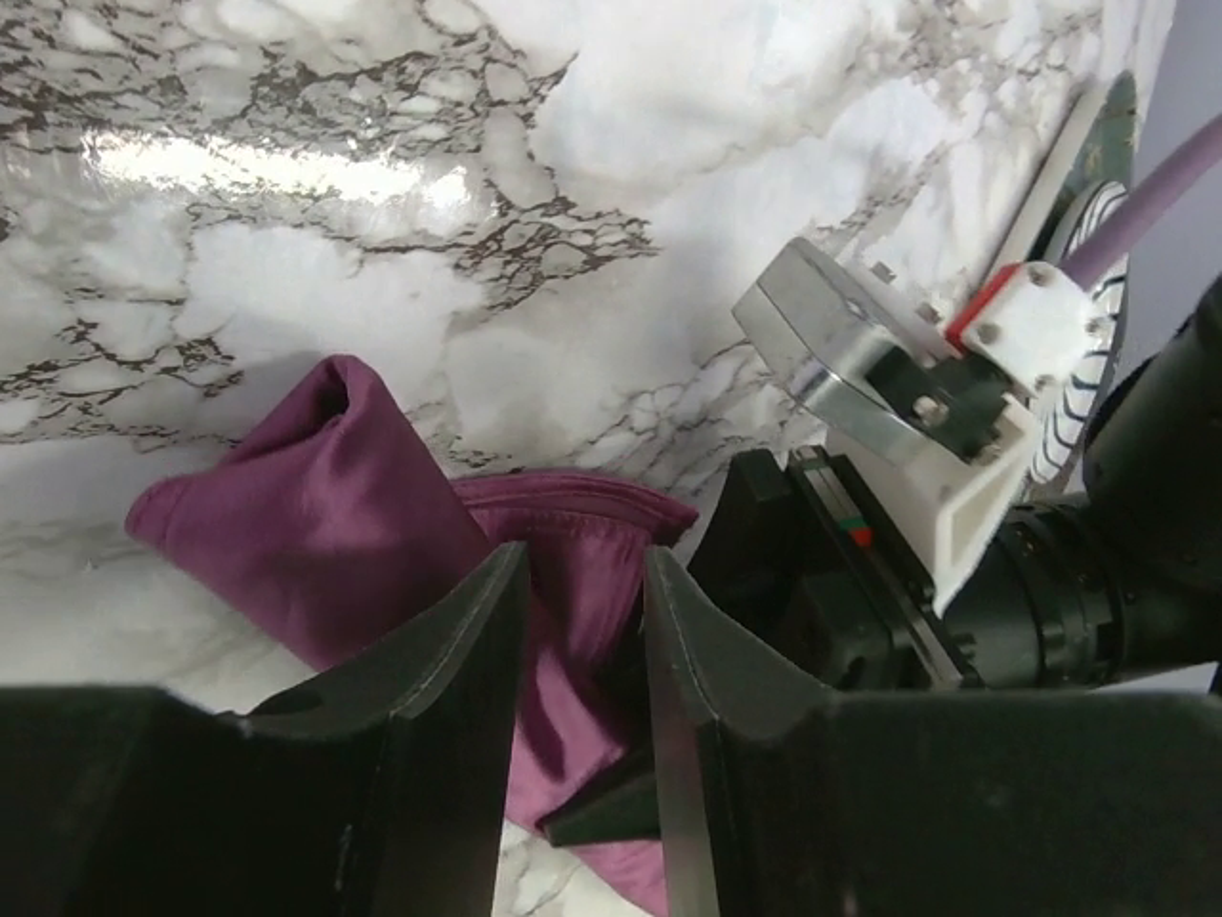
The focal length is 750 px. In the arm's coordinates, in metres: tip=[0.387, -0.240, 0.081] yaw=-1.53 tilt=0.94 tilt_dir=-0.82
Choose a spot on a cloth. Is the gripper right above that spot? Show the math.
Cloth: at (329, 526)
Spot straight below the gripper: (446, 503)
Error right in the picture ≈ -0.032 m
Error up in the picture ≈ 0.005 m (measured in the arm's xy plane; from this camera angle, the point appears below the landing spot)
Picture right, in the arm's axes = (cos(yaw), sin(yaw)) = (cos(-1.53), sin(-1.53)) = (0.041, -0.999)
Picture up, in the arm's axes = (-sin(yaw), cos(yaw)) = (0.999, 0.041)
Move = error right × picture right + error up × picture up = -0.032 × (0.041, -0.999) + 0.005 × (0.999, 0.041) = (0.004, 0.032) m
Goal = tip + move = (0.387, -0.240) + (0.004, 0.032) = (0.391, -0.208) m
Distance to move = √(0.004² + 0.032²) = 0.032 m
Lined up (within 0.02 m)? 0.032 ≥ 0.02, so no
